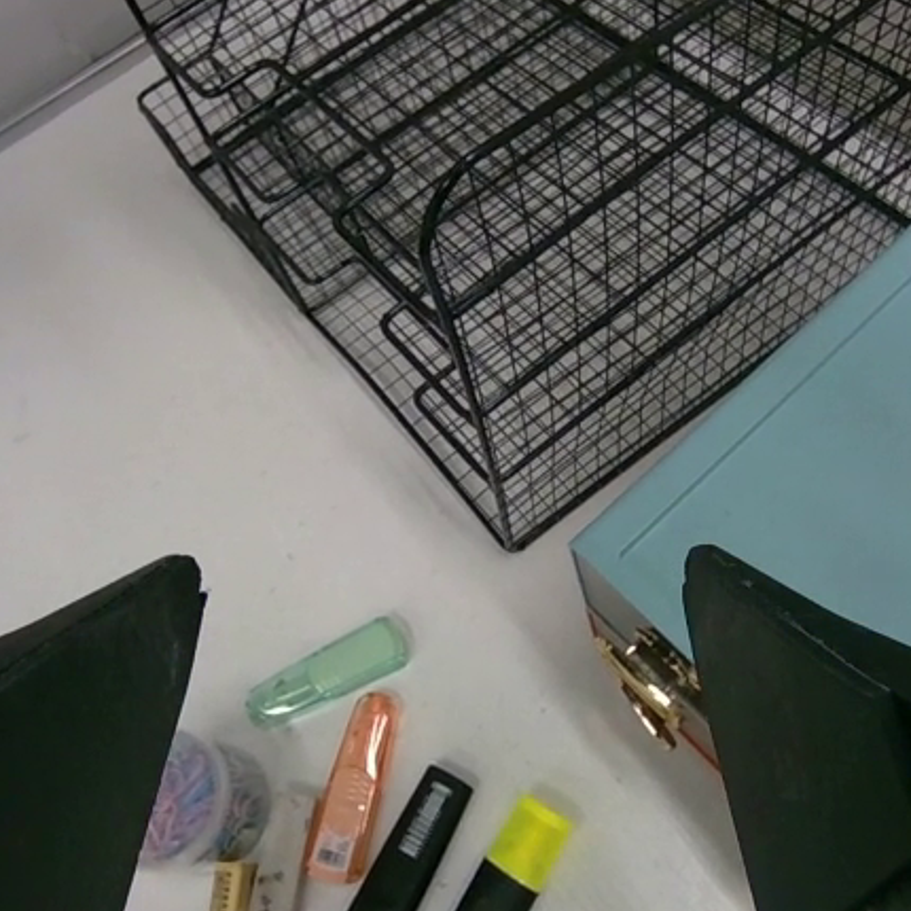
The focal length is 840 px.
Going by the photo, to move the yellow highlighter at (505, 878) to where the orange tube at (350, 789) is, would you go right or left? -> Left
Does the purple highlighter at (403, 863) need to move down or up in the image so that it reaches the green tube at (325, 672)? -> Up
Relative to the yellow highlighter at (505, 878), how far left/right, up/down and forward/back is the small staple box at (234, 901), using the camera's directions? -> Left 11.8 centimetres, down 1.6 centimetres and forward 1.1 centimetres
right or left: where does the green tube at (325, 672) have to go to get to the yellow highlighter at (505, 878)? -> Right
Moving the purple highlighter at (403, 863) horizontally to reach the small staple box at (234, 901): right or left? -> Left
So the gripper opens to 6 centimetres. Is the green tube at (325, 672) narrow enough for it? -> Yes
